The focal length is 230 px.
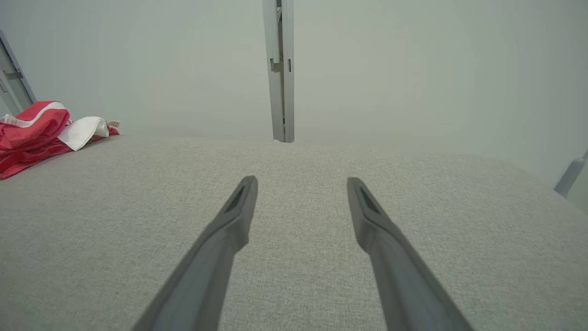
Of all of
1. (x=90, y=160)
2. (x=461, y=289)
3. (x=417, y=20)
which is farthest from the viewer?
(x=417, y=20)

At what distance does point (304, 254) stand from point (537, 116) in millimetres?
866

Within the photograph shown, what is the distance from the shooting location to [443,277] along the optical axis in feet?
0.683

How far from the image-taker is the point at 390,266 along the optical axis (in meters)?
0.066

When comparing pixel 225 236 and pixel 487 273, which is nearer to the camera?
pixel 225 236

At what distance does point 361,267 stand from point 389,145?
61.5cm

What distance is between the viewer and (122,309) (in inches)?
7.46

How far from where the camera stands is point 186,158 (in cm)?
40.7

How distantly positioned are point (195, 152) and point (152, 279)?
0.259 meters

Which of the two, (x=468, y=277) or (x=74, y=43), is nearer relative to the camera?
(x=468, y=277)

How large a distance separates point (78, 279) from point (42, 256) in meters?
0.068

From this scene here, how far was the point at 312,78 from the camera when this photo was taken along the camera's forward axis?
687mm

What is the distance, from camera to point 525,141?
686 millimetres

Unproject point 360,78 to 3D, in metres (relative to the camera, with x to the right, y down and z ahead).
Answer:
(0.198, -0.253, 0.669)

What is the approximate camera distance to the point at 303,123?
0.764 metres

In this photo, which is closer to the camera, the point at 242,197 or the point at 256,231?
the point at 242,197

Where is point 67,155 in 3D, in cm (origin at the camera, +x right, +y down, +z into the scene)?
(-45.9, -1.8, 44.1)

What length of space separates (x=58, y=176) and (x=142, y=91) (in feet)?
1.685

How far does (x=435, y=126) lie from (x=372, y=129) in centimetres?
19.0

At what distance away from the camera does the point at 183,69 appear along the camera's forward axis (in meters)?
0.724

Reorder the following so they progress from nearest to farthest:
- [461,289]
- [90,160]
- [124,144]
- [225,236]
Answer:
[225,236] < [461,289] < [90,160] < [124,144]

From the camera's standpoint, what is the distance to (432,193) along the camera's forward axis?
31.8cm

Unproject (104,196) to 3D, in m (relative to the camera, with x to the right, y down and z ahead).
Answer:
(-0.270, 0.046, 0.315)
